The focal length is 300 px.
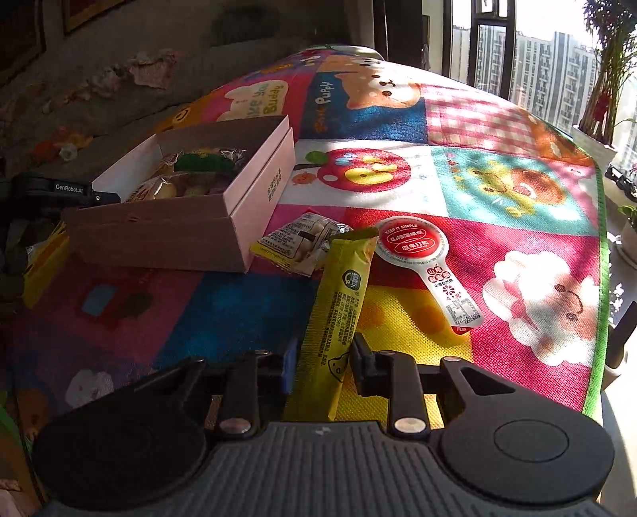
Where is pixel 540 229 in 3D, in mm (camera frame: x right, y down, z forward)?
(226, -41, 246)

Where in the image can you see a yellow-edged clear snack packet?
(299, 243)

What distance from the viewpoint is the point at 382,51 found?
3.151 ft

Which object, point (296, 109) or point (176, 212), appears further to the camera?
point (296, 109)

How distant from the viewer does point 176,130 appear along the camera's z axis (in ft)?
1.076

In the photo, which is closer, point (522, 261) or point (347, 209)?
point (522, 261)

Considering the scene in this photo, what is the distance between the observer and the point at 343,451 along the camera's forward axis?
5.0cm

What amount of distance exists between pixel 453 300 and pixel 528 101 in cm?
299.8

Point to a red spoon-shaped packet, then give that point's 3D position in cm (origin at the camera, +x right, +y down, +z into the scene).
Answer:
(422, 255), at (7.1, -1.0, 20.5)

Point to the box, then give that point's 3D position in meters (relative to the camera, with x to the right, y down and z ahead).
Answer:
(255,187), at (-0.055, -0.066, 0.231)

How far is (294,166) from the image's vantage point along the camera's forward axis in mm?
357

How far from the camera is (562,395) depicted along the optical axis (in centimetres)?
12.7

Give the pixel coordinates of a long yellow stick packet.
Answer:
(339, 306)

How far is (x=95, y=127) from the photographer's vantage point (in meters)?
1.147

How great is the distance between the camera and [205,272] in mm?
225

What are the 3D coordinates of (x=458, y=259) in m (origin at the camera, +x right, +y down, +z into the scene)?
(0.109, -0.008, 0.222)

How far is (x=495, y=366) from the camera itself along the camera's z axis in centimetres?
15.2

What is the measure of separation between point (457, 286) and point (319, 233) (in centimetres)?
10.5

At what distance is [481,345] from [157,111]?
165.1cm

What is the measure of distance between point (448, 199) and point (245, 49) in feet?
4.546

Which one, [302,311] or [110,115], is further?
[110,115]
